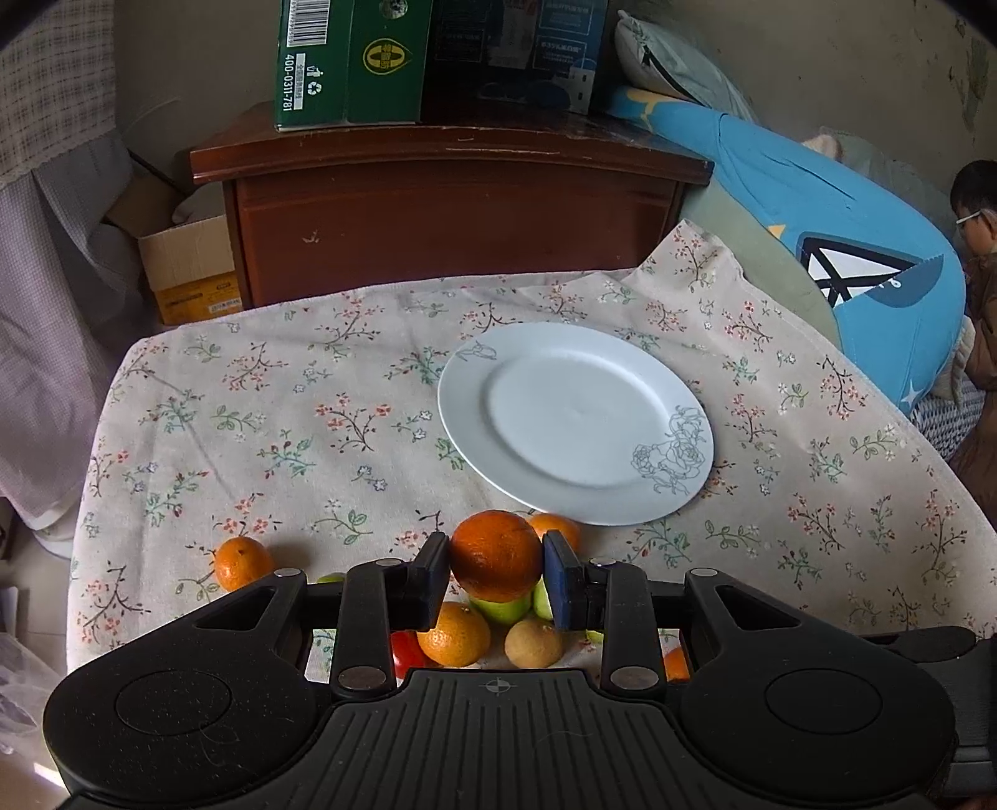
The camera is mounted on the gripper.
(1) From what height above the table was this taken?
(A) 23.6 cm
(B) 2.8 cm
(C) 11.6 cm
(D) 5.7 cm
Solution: (A)
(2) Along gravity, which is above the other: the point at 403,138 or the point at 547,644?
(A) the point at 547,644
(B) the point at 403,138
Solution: (B)
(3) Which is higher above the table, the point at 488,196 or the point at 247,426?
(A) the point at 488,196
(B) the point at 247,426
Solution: (A)
